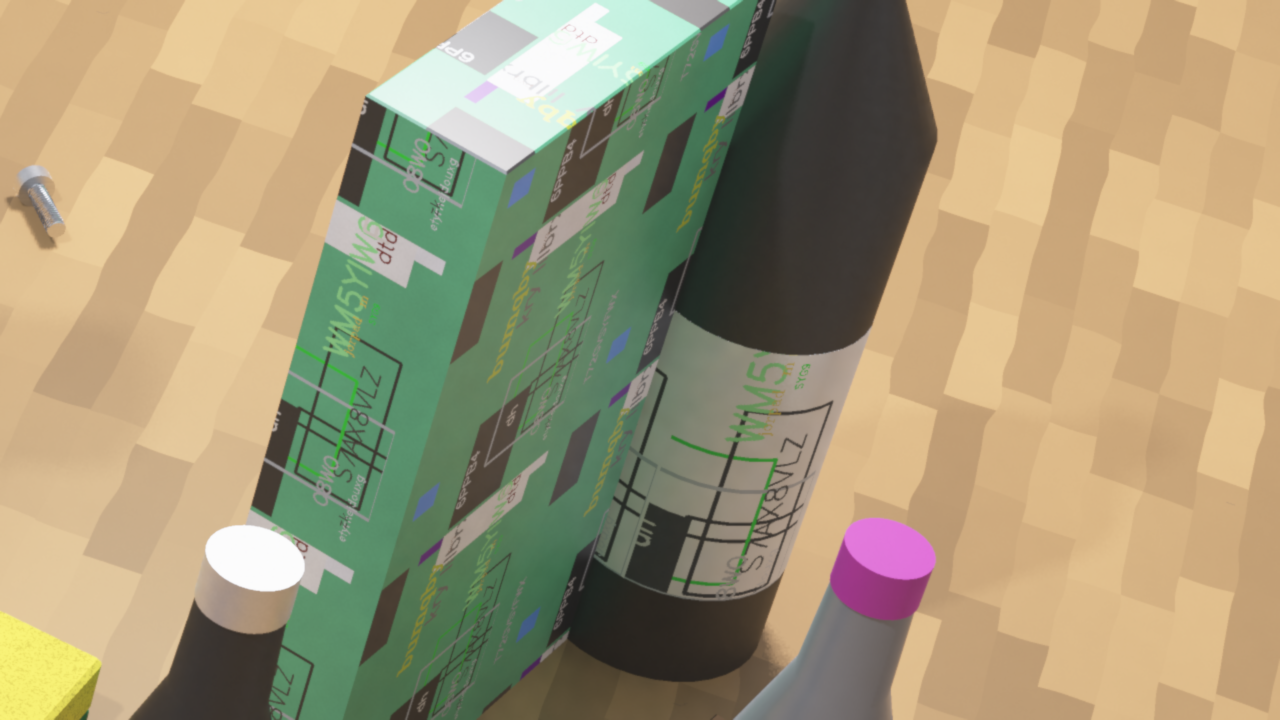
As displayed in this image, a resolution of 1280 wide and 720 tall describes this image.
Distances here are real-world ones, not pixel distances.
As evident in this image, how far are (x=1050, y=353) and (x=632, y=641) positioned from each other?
32.3 centimetres

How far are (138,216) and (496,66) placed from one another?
44.6 centimetres

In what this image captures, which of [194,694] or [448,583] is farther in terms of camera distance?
[448,583]

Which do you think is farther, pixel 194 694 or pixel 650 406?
pixel 650 406

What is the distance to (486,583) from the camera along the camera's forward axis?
185.1 centimetres

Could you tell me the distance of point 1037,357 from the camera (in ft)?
7.239

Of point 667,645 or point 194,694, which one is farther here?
point 667,645

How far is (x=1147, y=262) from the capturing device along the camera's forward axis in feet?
7.504

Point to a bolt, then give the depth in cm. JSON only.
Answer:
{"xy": [39, 196], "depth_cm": 209.4}

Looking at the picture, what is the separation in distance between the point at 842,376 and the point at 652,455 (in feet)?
0.244

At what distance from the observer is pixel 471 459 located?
176.7 cm

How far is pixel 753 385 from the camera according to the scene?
1890mm

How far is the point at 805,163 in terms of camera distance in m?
1.836

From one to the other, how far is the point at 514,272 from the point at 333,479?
3.80 inches

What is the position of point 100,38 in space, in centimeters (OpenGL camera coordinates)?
(-22.5, 13.4, -221.4)

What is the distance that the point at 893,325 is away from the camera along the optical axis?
2198 millimetres

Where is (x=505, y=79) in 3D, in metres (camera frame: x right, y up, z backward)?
(-0.043, 0.090, -1.698)

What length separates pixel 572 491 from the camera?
1.886 m
